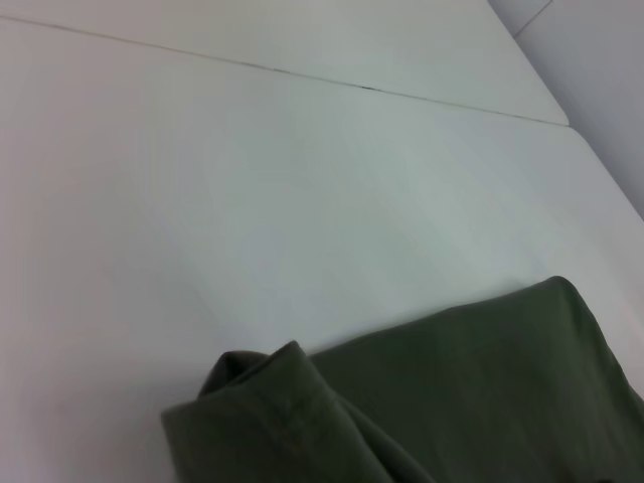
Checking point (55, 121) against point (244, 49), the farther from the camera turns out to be point (244, 49).
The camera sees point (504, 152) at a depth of 69.7 centimetres.
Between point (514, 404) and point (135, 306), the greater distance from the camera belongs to point (514, 404).
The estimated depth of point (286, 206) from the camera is 41.2 centimetres.
